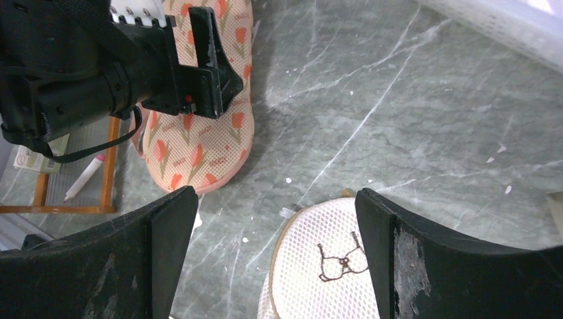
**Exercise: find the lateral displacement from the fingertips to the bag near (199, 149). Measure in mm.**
Roughly 103 mm to the left for the bag near (199, 149).

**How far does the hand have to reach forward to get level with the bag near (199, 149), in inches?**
Around 6.2 in to go.

